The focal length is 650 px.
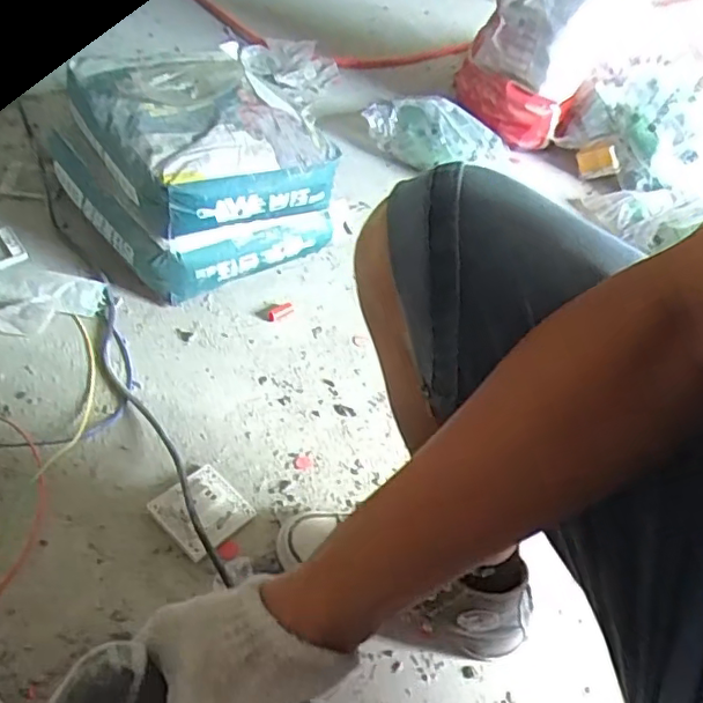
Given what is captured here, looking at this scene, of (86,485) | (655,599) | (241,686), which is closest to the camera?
(241,686)

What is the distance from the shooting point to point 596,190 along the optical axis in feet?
4.170

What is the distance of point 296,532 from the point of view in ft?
2.272

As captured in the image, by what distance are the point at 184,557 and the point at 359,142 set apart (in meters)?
0.883

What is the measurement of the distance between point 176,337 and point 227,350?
0.073m

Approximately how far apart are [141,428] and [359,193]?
2.126 ft

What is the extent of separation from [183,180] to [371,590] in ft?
2.085

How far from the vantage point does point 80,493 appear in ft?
2.415

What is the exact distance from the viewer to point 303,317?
95.9cm

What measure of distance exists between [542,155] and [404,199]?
1.077m

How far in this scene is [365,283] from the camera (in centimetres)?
42.4

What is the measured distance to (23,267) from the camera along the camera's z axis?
3.046 feet

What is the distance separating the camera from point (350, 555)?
32.1 cm

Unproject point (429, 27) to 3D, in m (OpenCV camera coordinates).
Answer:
(0.218, -0.907, 1.826)

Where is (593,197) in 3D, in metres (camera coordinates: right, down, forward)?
(0.464, -0.295, 1.250)

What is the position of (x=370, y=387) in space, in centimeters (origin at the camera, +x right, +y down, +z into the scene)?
(2.6, 4.9, 88.5)

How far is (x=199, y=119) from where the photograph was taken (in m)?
0.923

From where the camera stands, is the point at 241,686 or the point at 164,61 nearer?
the point at 241,686

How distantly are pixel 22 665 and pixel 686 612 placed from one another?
22.70 inches

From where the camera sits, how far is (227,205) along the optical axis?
861 mm

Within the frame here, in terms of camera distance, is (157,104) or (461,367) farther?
(157,104)

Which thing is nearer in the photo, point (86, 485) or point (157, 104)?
point (86, 485)

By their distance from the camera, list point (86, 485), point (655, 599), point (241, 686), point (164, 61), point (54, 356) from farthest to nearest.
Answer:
1. point (164, 61)
2. point (54, 356)
3. point (86, 485)
4. point (655, 599)
5. point (241, 686)
